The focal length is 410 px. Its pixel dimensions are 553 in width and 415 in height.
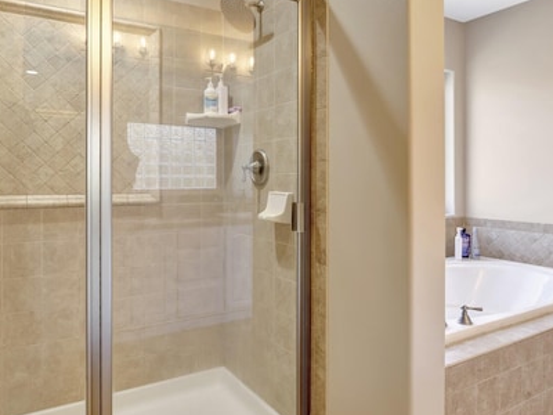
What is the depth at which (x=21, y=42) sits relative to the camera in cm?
171

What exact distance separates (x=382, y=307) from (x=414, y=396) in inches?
10.6

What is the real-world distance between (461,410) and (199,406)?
1.10 m

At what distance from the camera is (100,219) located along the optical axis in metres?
1.39

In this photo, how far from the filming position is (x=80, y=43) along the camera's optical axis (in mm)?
1417

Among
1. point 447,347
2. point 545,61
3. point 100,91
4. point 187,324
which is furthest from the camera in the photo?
point 545,61

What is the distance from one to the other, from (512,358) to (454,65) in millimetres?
2454

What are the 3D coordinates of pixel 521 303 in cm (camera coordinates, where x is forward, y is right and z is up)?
(284, 165, -64)

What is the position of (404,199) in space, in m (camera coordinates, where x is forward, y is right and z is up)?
(1.30, 0.40, 0.03)

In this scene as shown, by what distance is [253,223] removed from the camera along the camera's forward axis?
194cm

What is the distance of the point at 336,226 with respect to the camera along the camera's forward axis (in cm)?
160

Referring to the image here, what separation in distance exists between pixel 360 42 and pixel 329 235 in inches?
28.9

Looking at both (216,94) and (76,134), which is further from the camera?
(216,94)

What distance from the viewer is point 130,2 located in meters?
1.49

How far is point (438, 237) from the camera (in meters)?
1.35

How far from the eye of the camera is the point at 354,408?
1539 millimetres

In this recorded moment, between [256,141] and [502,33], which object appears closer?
[256,141]

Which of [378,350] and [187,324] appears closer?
[378,350]

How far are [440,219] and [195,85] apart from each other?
1185 millimetres

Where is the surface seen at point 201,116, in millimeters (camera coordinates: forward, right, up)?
(1836, -340, 412)

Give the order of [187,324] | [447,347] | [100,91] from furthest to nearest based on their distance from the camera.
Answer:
[187,324]
[447,347]
[100,91]

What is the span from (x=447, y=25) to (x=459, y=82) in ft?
1.55

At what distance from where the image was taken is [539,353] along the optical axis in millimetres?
1812
